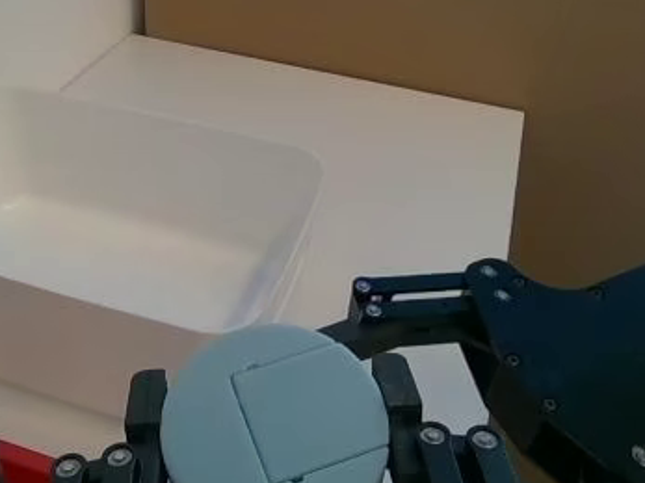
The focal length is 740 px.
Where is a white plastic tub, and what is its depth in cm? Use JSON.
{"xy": [54, 244], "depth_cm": 60.8}
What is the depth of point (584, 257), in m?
0.879
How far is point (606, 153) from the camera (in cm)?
80.5
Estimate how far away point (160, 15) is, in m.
0.923
